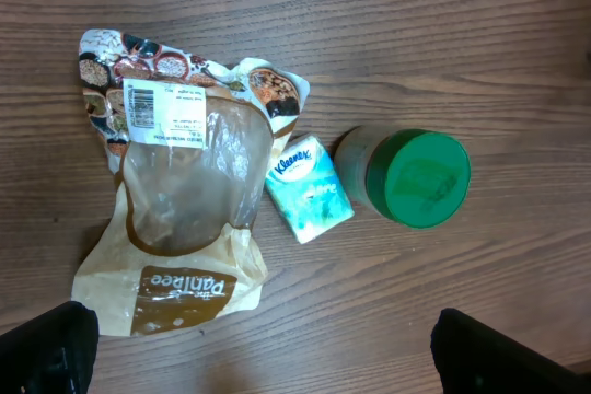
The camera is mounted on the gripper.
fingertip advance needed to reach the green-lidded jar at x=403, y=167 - 144 millimetres
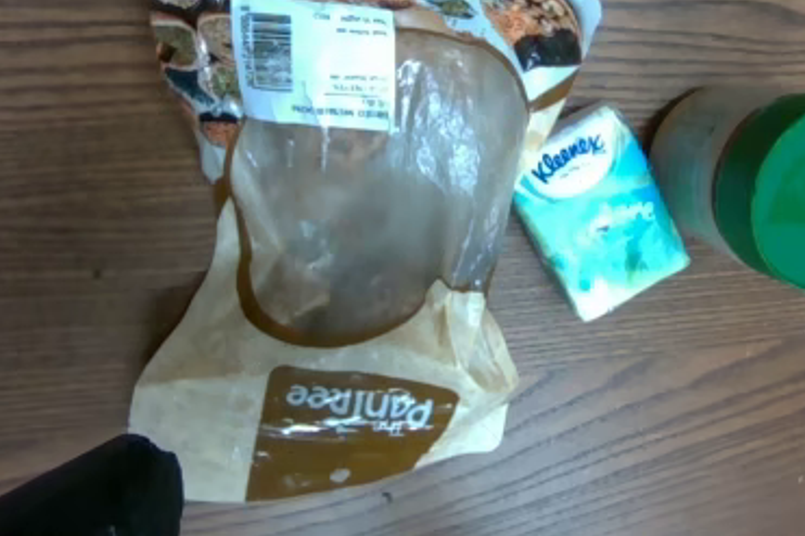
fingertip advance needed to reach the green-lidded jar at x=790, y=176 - 143 millimetres
